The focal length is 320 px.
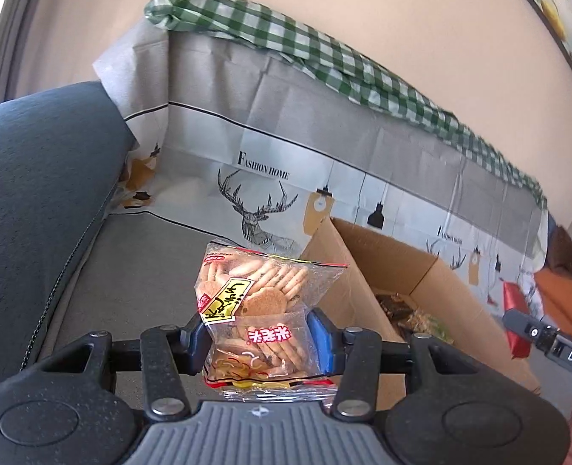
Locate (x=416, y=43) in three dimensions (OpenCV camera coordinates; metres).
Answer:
(0.409, -0.575, 0.783)

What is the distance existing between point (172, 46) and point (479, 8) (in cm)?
108.5

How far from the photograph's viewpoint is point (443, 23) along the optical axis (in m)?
0.779

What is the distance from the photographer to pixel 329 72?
641 millimetres

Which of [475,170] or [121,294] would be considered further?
[475,170]

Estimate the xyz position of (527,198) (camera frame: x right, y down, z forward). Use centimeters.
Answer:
(102.9, -14.9, 105.1)

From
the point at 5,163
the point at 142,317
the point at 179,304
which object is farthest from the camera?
the point at 179,304

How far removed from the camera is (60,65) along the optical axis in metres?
0.614

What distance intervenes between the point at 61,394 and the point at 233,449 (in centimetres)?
4.2

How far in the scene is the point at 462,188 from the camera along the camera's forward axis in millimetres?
883

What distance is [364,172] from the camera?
29.85 inches

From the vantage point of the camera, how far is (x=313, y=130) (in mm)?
690

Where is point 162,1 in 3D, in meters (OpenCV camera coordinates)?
(-0.225, -0.444, 0.451)

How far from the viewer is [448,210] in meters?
0.875

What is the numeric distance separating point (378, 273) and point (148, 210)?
0.420 m

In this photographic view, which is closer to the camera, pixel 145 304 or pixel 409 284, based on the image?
pixel 145 304

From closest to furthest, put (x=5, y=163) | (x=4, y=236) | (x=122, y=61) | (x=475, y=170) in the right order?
1. (x=4, y=236)
2. (x=5, y=163)
3. (x=122, y=61)
4. (x=475, y=170)

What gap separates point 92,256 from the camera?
362 millimetres

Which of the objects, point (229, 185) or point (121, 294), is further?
point (229, 185)

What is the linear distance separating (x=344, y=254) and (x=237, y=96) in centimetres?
42.1

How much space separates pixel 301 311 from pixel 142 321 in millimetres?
259

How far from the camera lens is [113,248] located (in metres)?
0.392

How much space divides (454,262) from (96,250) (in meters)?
0.956
